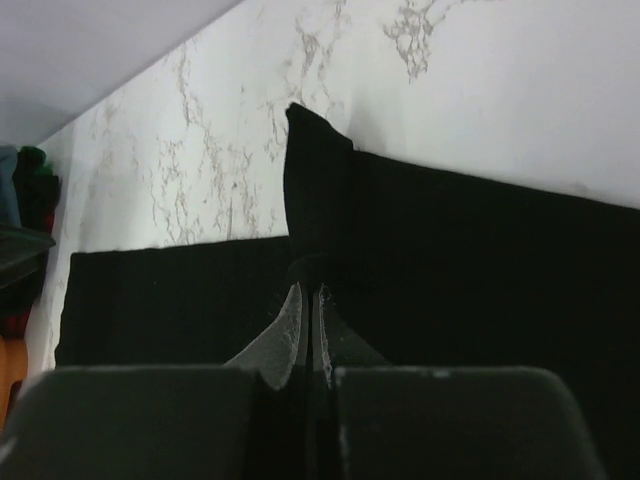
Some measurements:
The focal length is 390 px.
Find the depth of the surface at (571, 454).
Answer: 1.2 inches
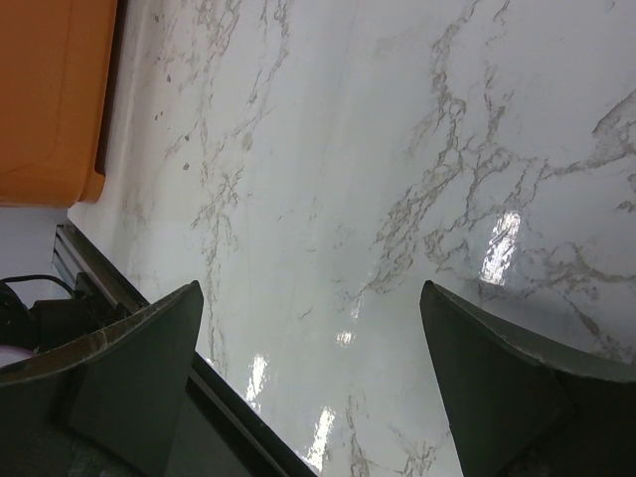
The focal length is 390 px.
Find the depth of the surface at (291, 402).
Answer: 8.9 inches
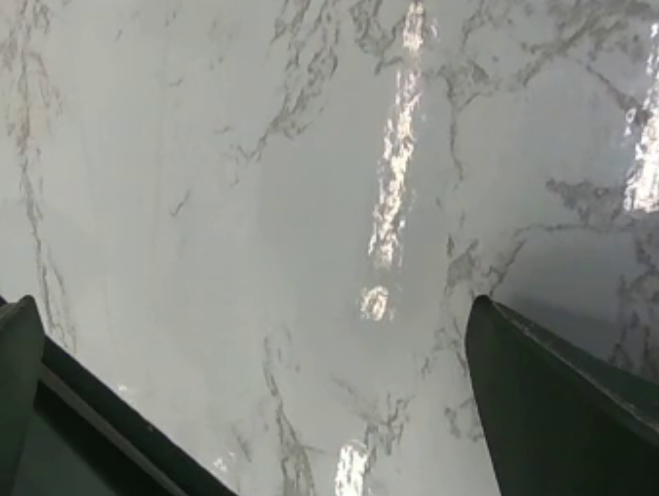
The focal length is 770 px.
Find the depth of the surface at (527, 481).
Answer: 4.8 inches
